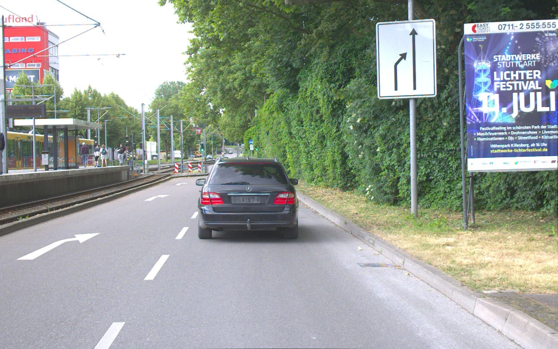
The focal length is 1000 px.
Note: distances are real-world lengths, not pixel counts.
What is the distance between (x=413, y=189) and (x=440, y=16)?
4.20m

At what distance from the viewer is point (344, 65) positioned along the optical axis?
33.0 m

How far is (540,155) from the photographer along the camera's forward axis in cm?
1772

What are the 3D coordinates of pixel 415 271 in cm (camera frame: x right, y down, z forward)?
(180, 130, 1299)

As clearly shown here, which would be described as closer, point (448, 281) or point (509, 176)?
point (448, 281)

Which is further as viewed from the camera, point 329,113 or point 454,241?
point 329,113

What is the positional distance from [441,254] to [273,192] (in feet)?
13.0

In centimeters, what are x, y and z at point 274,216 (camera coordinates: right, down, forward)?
(-5, 75, 1661)

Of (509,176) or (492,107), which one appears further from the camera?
(509,176)

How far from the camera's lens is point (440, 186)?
76.2 ft

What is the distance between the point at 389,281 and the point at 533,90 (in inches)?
274

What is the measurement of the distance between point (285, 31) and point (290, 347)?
108 feet

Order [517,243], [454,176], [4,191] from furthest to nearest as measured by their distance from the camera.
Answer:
[4,191]
[454,176]
[517,243]

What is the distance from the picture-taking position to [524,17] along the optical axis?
67.1 feet

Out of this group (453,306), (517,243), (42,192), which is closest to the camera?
(453,306)

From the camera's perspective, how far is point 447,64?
23216 mm

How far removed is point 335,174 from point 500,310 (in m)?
27.3

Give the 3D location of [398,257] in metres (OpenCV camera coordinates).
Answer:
(1.77, 1.25, 14.44)

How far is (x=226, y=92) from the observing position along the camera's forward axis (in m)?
76.6

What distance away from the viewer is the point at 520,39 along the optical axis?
57.9 feet

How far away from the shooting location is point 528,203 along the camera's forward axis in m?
21.3

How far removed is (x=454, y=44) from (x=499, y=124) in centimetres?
544

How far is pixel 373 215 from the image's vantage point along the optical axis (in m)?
22.2
